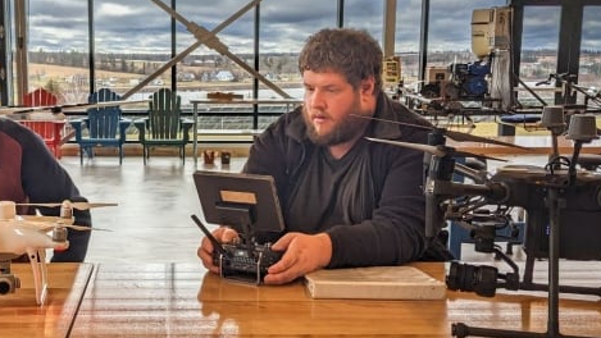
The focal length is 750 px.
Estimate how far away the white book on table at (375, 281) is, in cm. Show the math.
Edge pixels: (305, 283), (444, 283)
Actual span ≈ 30.1 cm
Span in pixels = 444 - 305 = 139 px
Depth = focal length × actual span / span in pixels = 750 × 30.1 / 139 = 162.4 cm
